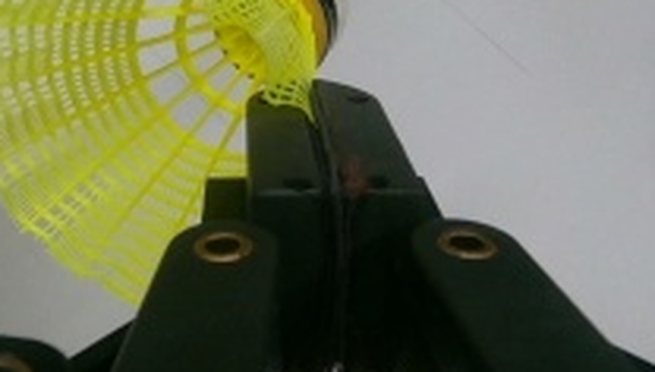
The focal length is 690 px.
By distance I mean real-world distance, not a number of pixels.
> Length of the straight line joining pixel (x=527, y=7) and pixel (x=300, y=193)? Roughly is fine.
Approximately 274 millimeters
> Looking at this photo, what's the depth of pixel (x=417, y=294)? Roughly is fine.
Approximately 80 millimeters
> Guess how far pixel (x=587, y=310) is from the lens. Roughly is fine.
Approximately 282 millimeters
